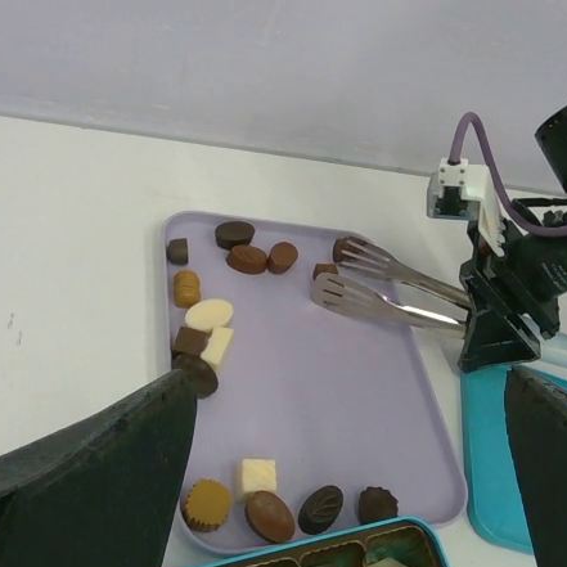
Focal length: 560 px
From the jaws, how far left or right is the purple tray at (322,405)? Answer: 0.9 in left, roughly.
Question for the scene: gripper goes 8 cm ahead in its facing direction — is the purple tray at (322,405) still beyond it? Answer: yes
